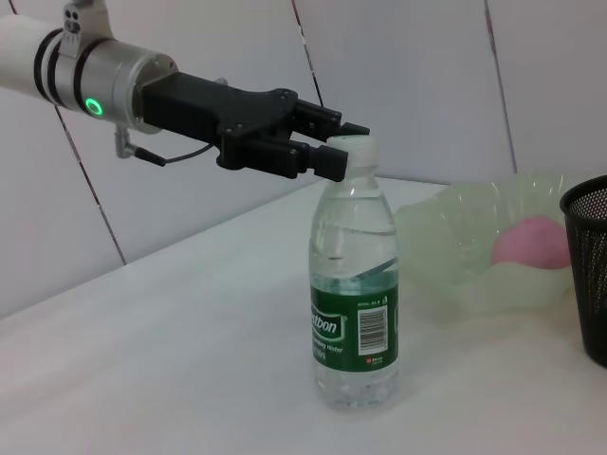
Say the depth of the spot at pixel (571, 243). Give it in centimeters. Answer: 35.7 centimeters.
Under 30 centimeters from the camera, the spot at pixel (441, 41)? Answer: No.
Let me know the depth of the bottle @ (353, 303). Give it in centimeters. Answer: 37.0 centimeters.
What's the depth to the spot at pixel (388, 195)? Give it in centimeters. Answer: 82.9 centimeters.
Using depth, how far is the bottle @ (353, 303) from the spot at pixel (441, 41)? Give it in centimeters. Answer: 43.2 centimeters.
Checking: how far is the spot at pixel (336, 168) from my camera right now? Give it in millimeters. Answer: 343 millimeters.
